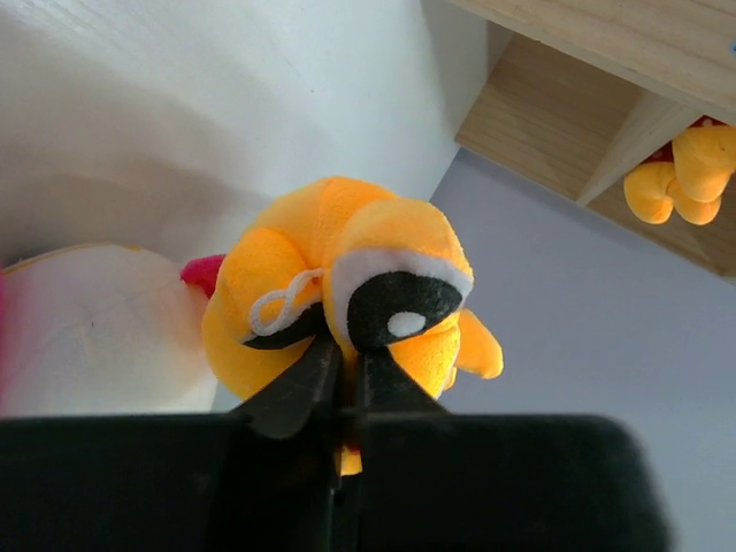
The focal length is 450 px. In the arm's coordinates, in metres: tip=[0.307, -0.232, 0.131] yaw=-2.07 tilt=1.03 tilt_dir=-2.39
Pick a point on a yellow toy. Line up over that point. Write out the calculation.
Yellow toy: pixel (346, 258)
Where the gripper would land: (94, 173)
Error right in the picture: about 0.001 m
Error up in the picture: about 0.050 m (as if seen from straight overhead; perspective puts the point's pixel below the landing spot)
Picture right, in the arm's axes = (cos(yaw), sin(yaw)) = (cos(-2.07), sin(-2.07)) = (-0.479, -0.878)
Picture up, in the arm's axes = (-sin(yaw), cos(yaw)) = (0.878, -0.479)
Move = error right * picture right + error up * picture up = 0.001 * (-0.479, -0.878) + 0.050 * (0.878, -0.479) = (0.043, -0.025) m
Goal = tip + move = (0.307, -0.232) + (0.043, -0.025) = (0.350, -0.257) m
Length of the move = sqrt(0.043^2 + (-0.025)^2) = 0.050 m
Lined up already (within 0.02 m)? 0.050 >= 0.02, so no
